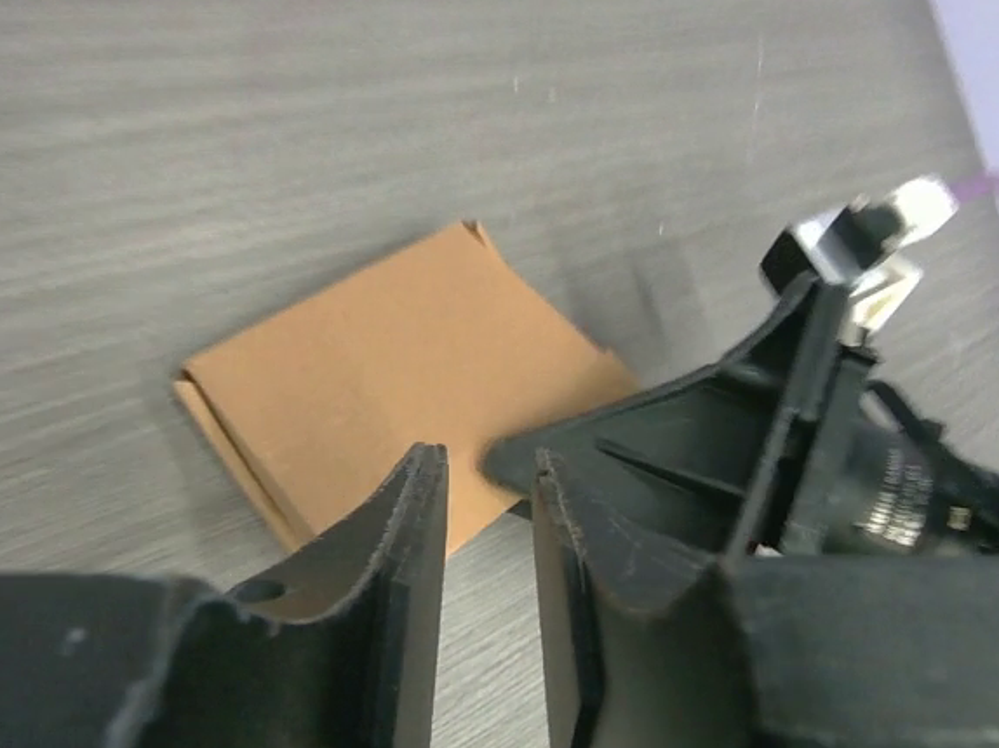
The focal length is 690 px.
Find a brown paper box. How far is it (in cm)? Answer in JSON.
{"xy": [434, 348], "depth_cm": 24.7}
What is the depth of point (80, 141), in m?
0.245
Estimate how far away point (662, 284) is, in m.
0.368
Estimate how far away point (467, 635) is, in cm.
28.6
